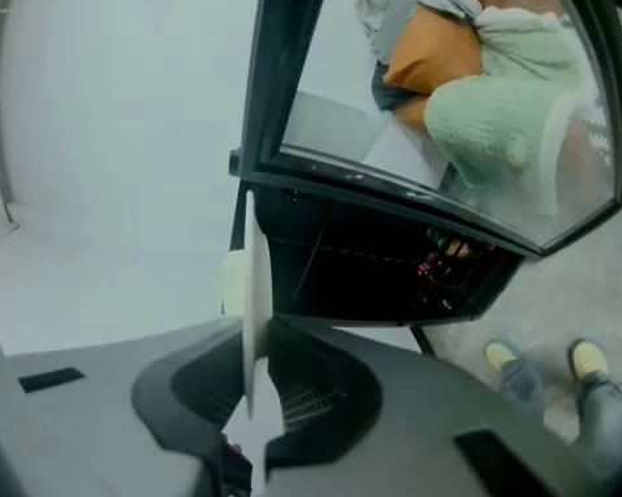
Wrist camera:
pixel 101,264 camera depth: 689mm
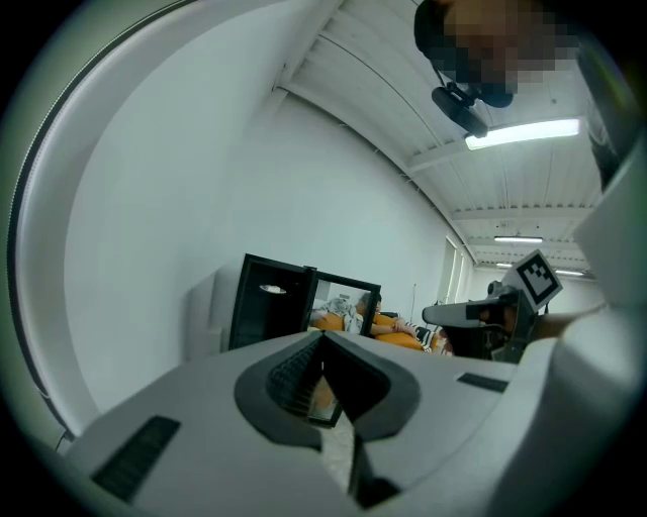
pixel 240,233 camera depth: 1086mm
